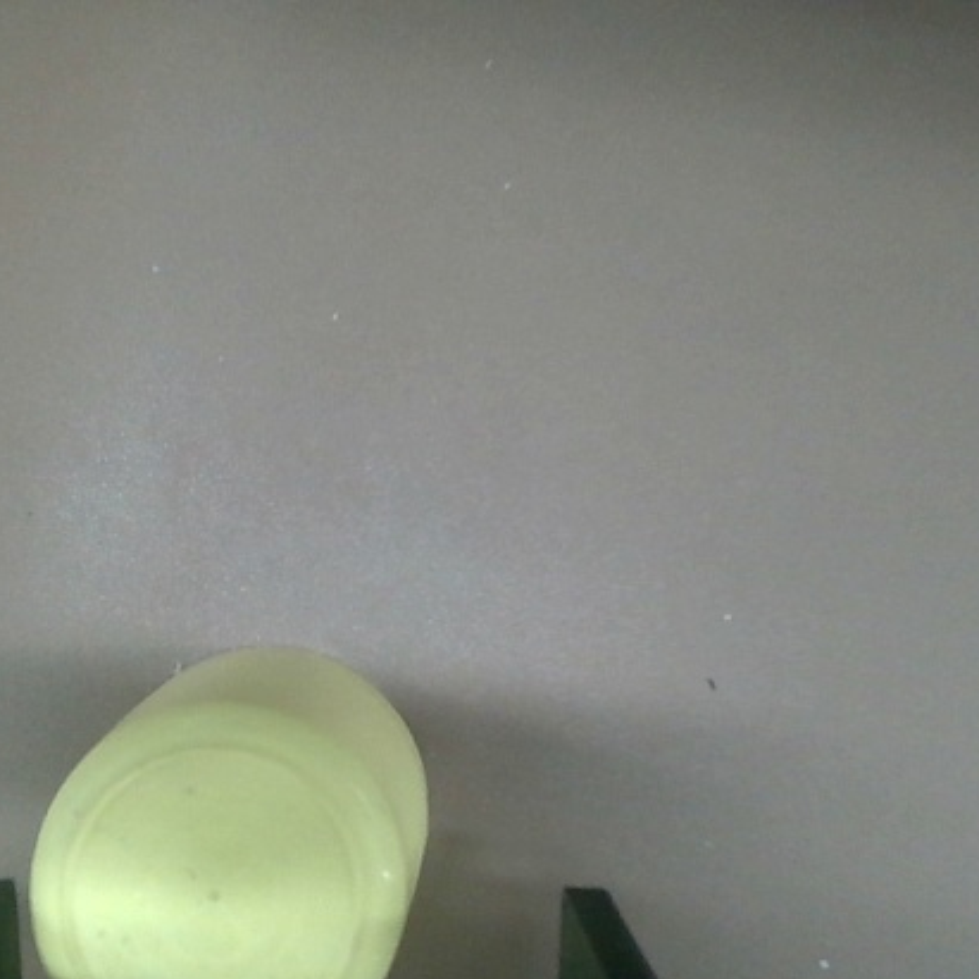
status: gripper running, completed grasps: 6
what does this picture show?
a pale yellow-green, round-ended object that looks like an upside-down cup sits on a plain grey surface, with dark gripper fingers at the bottom edge.
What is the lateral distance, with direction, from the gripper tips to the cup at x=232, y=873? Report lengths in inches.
Left by 0.3 inches
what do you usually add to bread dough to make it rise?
yeast
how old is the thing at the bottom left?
can't tell from a photo
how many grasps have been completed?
6 grasps
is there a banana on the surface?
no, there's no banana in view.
